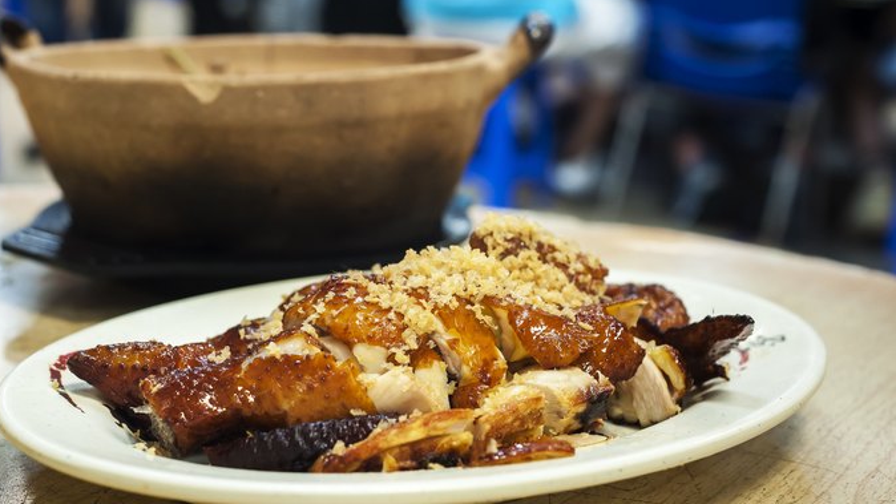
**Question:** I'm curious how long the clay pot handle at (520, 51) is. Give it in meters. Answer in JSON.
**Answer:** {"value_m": 0.048}

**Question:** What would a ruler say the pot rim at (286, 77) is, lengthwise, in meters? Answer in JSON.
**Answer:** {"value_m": 0.222}

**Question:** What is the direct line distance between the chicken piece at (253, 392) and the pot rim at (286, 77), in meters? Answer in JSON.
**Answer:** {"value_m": 0.207}

